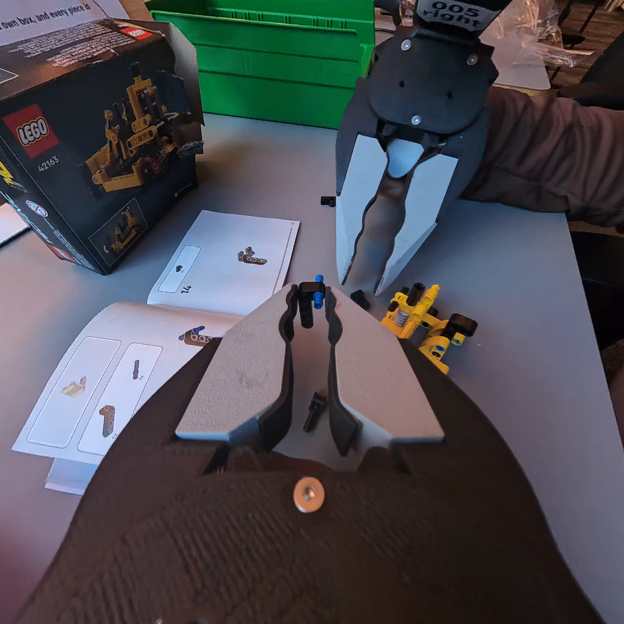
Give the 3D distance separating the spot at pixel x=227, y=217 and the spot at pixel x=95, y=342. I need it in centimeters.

16.6cm

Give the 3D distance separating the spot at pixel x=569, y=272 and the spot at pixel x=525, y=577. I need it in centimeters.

29.1cm

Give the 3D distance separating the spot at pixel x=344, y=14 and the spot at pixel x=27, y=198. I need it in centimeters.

52.6cm

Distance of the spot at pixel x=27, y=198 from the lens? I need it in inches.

6.2in

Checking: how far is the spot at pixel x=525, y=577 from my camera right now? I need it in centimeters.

4.1cm

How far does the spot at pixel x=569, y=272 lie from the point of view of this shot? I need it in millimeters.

238mm

